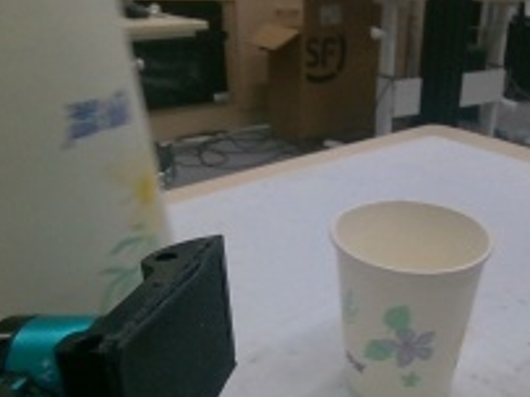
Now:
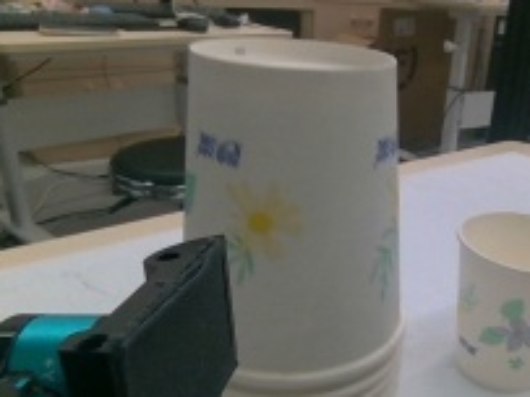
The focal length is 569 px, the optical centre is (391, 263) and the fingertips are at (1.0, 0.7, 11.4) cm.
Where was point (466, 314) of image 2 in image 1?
[349, 325]
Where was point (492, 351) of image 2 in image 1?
[380, 367]
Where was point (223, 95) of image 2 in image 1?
out of view
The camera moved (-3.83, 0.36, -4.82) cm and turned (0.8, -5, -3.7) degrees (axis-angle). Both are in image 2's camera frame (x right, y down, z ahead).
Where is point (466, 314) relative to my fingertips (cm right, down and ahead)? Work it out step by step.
Match in image 1: (349, 325)
Lens distortion: small
Corrected for the turn = (349, 325) rotated by (-0.8, 5, 3.7) degrees = (395, 332)
Shift in x = 395 − 466 = -71 px
Pixels from centre = 395 − 391 = 4 px
Depth = (focal length × move right − pixels from centre × move ahead) ÷ shift = (569 × (-3.83) − 4 × (-4.82)) ÷ (-71) = (-2179.27 − (-19.28)) ÷ (-71) = -2159.99 ÷ (-71) = 30.4 cm
Right of the camera = (x − centre x) × depth ÷ focal length = (466 − 391) × 30.4 ÷ 569 = 4.0 cm
Down from the camera = (y − centre y) × depth ÷ focal length = (314 − 263) × 30.4 ÷ 569 = 2.7 cm
Offset = (right, down, depth) − fingertips = (4.0, 2.7, 30.4) − (1.0, 0.7, 11.4) = (3.0, 2.0, 19.0) cm
Between the fingers? no
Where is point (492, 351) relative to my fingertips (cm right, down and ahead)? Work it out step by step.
Match in image 1: (380, 367)
Lens distortion: small
Corrected for the turn = (380, 367) rotated by (-0.8, 5, 3.7) degrees = (423, 376)
Shift in x = 423 − 492 = -69 px
Pixels from centre = 423 − 391 = 32 px
Depth = (focal length × move right − pixels from centre × move ahead) ÷ shift = (569 × (-3.83) − 32 × (-4.82)) ÷ (-69) = (-2179.27 − (-154.24)) ÷ (-69) = -2025.03 ÷ (-69) = 29.3 cm
Right of the camera = (x − centre x) × depth ÷ focal length = (492 − 391) × 29.3 ÷ 569 = 5.2 cm
Down from the camera = (y − centre y) × depth ÷ focal length = (351 − 263) × 29.3 ÷ 569 = 4.5 cm
Offset = (right, down, depth) − fingertips = (5.2, 4.5, 29.3) − (1.0, 0.7, 11.4) = (4.2, 3.8, 17.9) cm
Between the fingers? no
